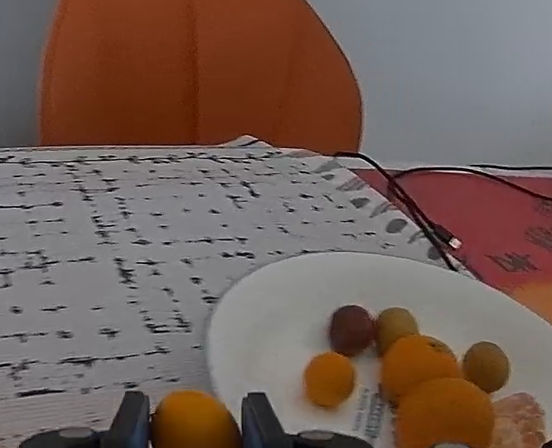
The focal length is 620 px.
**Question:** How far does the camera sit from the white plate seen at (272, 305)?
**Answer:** 30.4 cm

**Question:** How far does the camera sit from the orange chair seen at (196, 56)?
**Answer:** 82.7 cm

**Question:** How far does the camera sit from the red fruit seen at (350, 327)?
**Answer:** 30.9 cm

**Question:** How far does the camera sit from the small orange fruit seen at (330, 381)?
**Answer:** 26.9 cm

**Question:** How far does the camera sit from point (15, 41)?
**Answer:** 150.5 cm

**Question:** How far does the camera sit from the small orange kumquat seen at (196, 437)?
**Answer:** 12.8 cm

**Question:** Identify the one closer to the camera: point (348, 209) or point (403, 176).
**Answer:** point (348, 209)

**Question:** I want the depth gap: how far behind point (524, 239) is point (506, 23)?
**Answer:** 41.9 cm

